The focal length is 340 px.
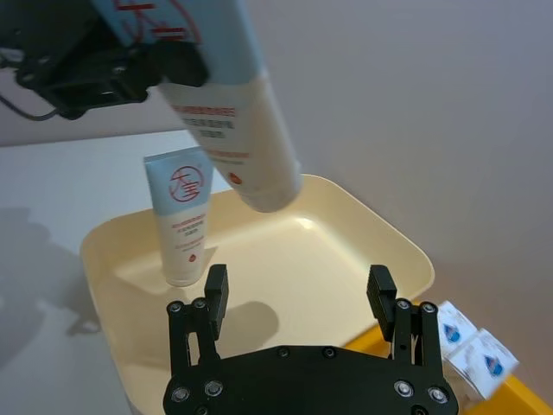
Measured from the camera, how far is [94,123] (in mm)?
680

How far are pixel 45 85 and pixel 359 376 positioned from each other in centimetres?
17.1

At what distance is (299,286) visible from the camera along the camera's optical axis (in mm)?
445

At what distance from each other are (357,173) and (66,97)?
38.9 centimetres

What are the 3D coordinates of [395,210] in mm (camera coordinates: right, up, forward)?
(152, -4, 439)

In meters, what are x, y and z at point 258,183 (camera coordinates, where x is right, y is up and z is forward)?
(-0.012, 0.015, 0.212)

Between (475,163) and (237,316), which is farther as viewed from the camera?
(237,316)

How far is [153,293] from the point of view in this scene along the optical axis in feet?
1.311

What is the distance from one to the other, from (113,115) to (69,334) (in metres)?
0.476

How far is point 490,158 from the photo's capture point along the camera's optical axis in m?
0.328

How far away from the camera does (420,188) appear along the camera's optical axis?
0.401 meters

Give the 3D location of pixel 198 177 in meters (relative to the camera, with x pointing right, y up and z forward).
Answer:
(-0.077, 0.029, 0.327)

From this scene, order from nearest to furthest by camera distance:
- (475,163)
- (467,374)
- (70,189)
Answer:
(467,374) < (475,163) < (70,189)

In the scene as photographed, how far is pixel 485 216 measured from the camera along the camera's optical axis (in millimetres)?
344

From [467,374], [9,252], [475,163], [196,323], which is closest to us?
[196,323]

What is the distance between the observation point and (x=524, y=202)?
31.0cm

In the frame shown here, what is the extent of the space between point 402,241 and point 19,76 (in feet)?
1.337

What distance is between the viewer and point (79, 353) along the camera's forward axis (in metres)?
0.334

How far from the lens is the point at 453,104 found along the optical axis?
347mm

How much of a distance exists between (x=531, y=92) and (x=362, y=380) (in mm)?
303

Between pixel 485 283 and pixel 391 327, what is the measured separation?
27.6cm

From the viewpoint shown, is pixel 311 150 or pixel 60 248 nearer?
pixel 60 248

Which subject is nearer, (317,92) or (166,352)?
(166,352)
